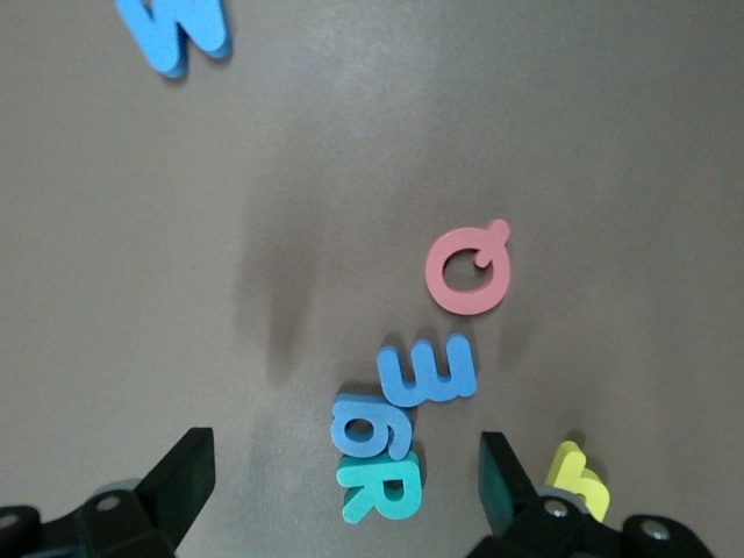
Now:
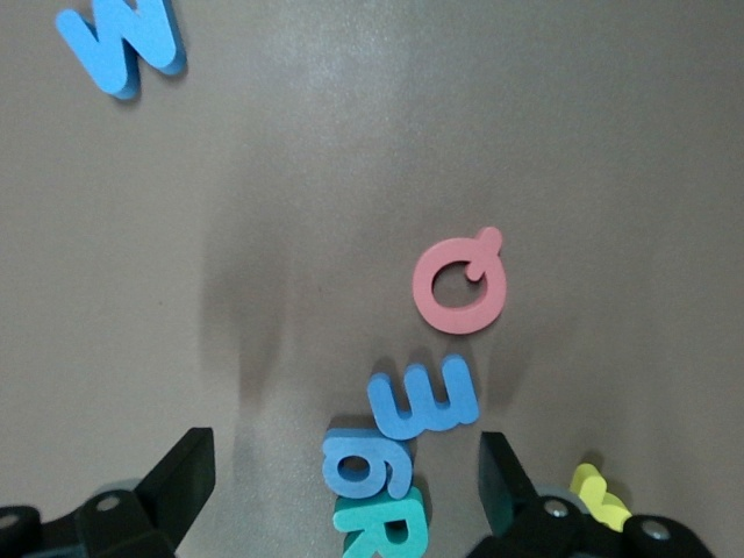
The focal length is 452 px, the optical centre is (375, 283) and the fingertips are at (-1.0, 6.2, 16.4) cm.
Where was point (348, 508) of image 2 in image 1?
[351, 466]
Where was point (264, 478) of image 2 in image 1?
[275, 435]
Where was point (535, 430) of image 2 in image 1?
[526, 409]
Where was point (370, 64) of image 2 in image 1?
[401, 62]
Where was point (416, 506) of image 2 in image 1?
[413, 468]
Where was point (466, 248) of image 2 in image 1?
[476, 237]
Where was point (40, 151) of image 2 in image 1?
[90, 120]
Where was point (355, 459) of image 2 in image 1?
[361, 422]
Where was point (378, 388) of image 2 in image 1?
[386, 360]
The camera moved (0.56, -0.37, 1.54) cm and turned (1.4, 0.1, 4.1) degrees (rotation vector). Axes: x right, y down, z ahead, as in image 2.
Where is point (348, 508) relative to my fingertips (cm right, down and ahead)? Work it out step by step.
In image 1: (351, 466)
Lens distortion: small
With the camera's turn undone = (351, 466) rotated by (-1.4, -0.1, -4.1) degrees = (364, 480)
Disparity in y = 480 − 508 = -28 px
Pixels from centre = 480 − 283 = 197 px
Depth = (focal length × move down − pixels from centre × move ahead) ÷ disparity = (452 × (-0.37) − 197 × 1.54) ÷ (-28) = (-167.24 − 303.38) ÷ (-28) = -470.62 ÷ (-28) = 16.8 cm
Right of the camera = (x − centre x) × depth ÷ focal length = (348 − 375) × 16.8 ÷ 452 = -1.0 cm
Down from the camera = (y − centre y) × depth ÷ focal length = (508 − 283) × 16.8 ÷ 452 = 8.4 cm
From the fingertips = (right, down, depth) − fingertips = (-1.0, 8.4, 16.8) − (-1.0, 6.2, 16.4) = (0.0, 2.2, 0.4) cm
Is that point where the fingertips would close? no
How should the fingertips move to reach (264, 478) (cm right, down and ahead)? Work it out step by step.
In image 1: (275, 435)
Lens distortion: small
With the camera's turn undone = (275, 435) rotated by (-1.4, -0.1, -4.1) degrees = (285, 454)
Disparity in y = 454 − 478 = -24 px
Pixels from centre = 454 − 283 = 171 px
Depth = (focal length × move down − pixels from centre × move ahead) ÷ disparity = (452 × (-0.37) − 171 × 1.54) ÷ (-24) = (-167.24 − 263.34) ÷ (-24) = -430.58 ÷ (-24) = 17.9 cm
Right of the camera = (x − centre x) × depth ÷ focal length = (264 − 375) × 17.9 ÷ 452 = -4.4 cm
Down from the camera = (y − centre y) × depth ÷ focal length = (478 − 283) × 17.9 ÷ 452 = 7.7 cm
From the fingertips = (right, down, depth) − fingertips = (-4.4, 7.7, 17.9) − (-1.0, 6.2, 16.4) = (-3.4, 1.5, 1.5) cm
Is that point where the fingertips would close? maybe
